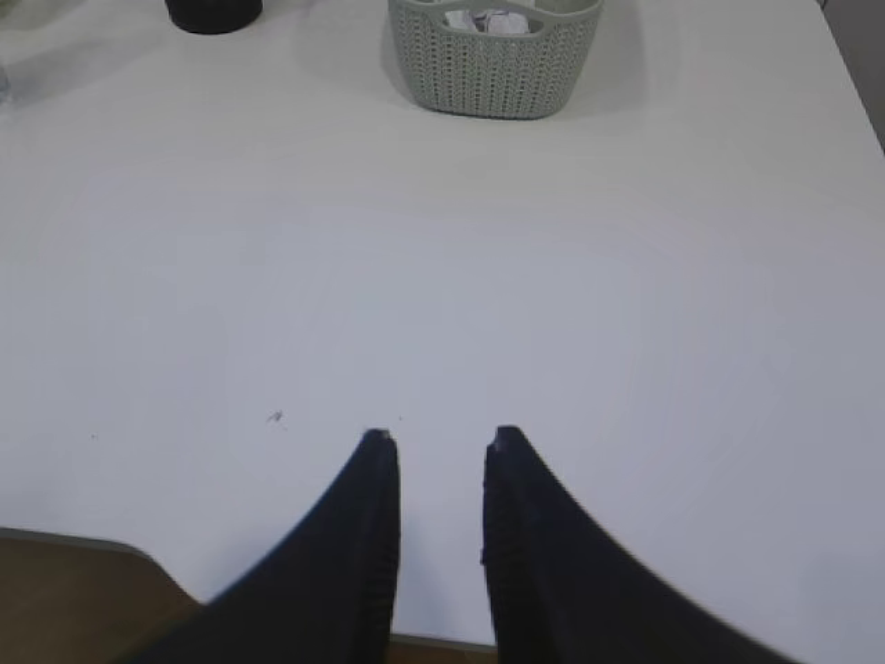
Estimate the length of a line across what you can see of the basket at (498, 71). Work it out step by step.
Physical size: about 13.3 cm
Opposite edges: (397, 60), (585, 60)
Size in the image = 585 - 397 = 188 px
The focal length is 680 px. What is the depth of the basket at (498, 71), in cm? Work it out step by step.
Distance from the camera = focal length * physical size / size in the image = 680 * 13.3 / 188 = 48.1 cm
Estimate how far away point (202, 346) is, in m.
0.387
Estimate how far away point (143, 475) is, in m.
0.341
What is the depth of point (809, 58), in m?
0.566
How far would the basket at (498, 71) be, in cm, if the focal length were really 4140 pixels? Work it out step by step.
Distance from the camera = focal length * physical size / size in the image = 4140 * 13.3 / 188 = 292.9 cm
